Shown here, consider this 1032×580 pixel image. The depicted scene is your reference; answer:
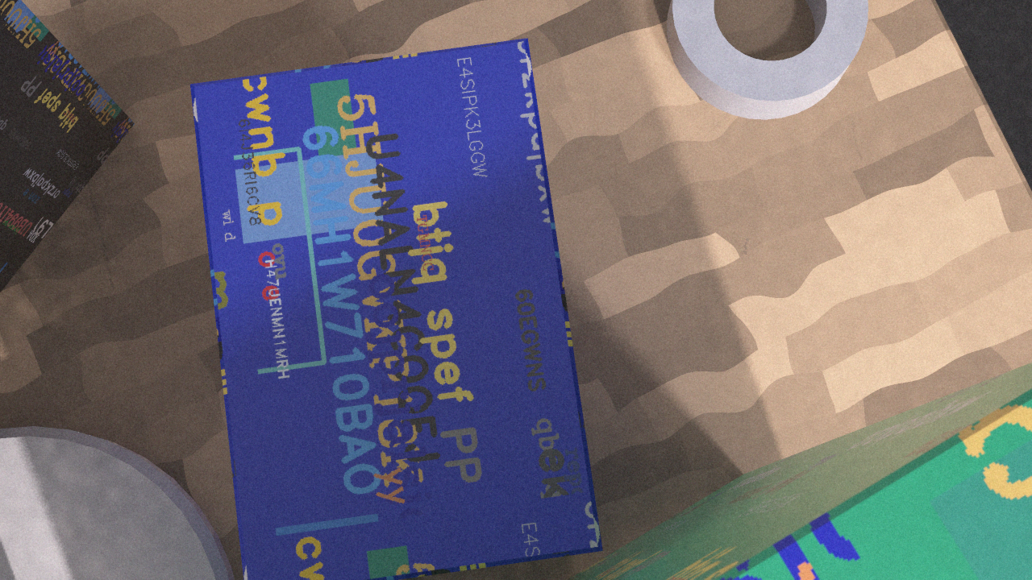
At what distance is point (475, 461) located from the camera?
0.267 m

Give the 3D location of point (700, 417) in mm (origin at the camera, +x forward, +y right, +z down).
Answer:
(445, 52, 36)

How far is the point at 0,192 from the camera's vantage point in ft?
1.350

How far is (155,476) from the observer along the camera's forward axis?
17.00 inches

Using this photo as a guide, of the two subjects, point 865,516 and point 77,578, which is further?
point 77,578

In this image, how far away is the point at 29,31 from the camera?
0.371 m

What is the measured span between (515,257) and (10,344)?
0.757ft

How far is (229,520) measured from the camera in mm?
442

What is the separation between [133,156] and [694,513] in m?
0.204

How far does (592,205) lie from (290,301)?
19.6cm

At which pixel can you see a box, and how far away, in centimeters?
[393,318], 27.1 centimeters

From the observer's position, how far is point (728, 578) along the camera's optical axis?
14.7 cm

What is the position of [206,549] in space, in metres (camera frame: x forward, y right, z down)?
(0.427, -0.084, 0.071)

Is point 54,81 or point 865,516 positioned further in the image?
point 54,81

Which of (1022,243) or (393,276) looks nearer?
(393,276)

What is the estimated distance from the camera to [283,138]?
277 mm

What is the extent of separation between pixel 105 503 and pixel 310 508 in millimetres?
182

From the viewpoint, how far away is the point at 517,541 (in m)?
0.265
